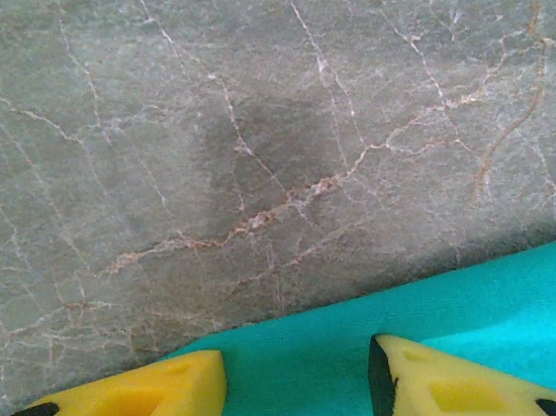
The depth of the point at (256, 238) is 92 millimetres.
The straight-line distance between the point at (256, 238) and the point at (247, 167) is 17 millimetres.
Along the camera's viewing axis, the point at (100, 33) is 83 millimetres out.
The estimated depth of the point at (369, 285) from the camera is 95 millimetres.
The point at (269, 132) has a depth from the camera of 88 millimetres.
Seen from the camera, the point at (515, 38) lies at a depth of 88 millimetres.
